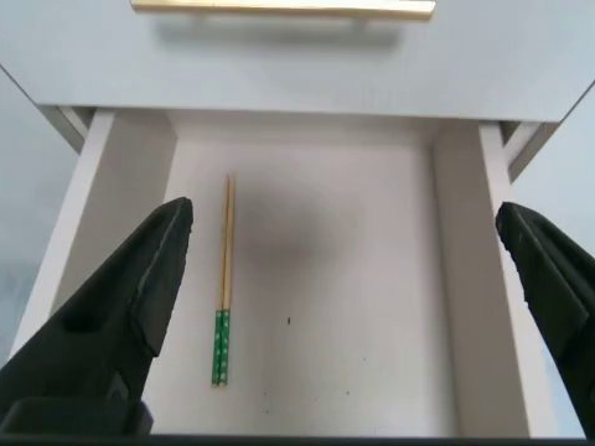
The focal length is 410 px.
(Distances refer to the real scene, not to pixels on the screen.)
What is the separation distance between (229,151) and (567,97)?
1.213 feet

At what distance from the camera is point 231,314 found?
1.406 feet

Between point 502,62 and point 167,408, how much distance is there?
41.1 centimetres

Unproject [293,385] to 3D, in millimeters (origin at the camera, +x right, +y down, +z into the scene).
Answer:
(-4, 158, 394)

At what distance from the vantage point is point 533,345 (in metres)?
0.273

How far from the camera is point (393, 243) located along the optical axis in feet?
1.517

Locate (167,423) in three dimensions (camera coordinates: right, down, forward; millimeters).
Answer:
(-120, 187, 383)

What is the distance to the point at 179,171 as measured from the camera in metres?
0.499

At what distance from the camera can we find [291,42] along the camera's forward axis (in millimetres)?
272

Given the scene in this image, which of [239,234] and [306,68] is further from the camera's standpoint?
[239,234]

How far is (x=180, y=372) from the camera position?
15.87 inches

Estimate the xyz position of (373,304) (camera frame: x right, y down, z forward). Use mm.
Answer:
(82, 87, 431)

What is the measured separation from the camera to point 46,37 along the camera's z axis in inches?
10.74

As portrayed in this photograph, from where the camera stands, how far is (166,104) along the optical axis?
0.323 meters

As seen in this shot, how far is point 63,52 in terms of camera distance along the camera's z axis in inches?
11.12

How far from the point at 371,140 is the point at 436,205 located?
0.123 metres

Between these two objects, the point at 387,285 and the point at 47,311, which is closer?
the point at 47,311

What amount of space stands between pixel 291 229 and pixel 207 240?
0.097 meters

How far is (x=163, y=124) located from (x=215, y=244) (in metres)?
0.151

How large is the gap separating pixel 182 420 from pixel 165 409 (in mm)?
20

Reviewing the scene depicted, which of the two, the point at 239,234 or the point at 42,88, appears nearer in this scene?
the point at 42,88
